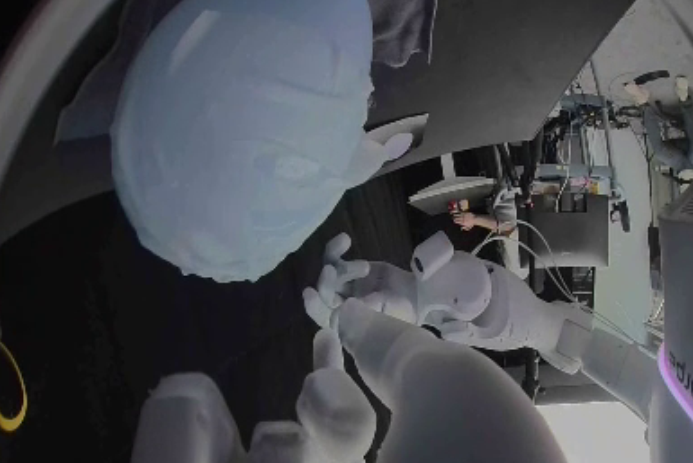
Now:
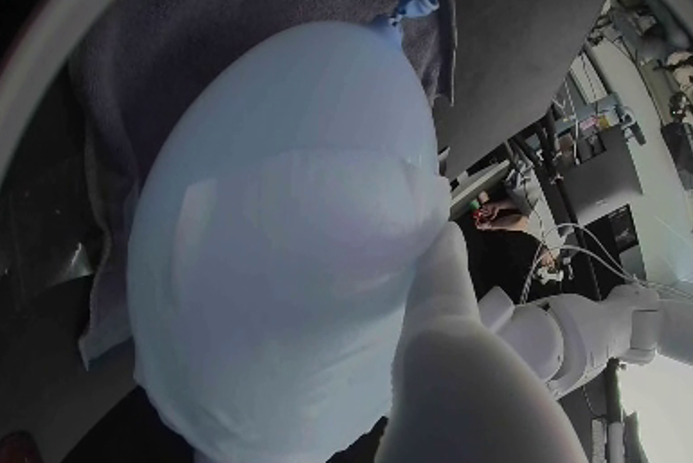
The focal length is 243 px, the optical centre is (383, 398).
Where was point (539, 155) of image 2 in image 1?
[518, 176]
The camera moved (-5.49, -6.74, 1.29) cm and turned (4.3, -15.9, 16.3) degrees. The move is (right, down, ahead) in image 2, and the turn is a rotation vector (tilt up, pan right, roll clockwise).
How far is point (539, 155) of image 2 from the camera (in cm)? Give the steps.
Same point in image 1: (518, 176)
Lens distortion: too large to triangulate
Estimated depth ≈ 51.1 cm
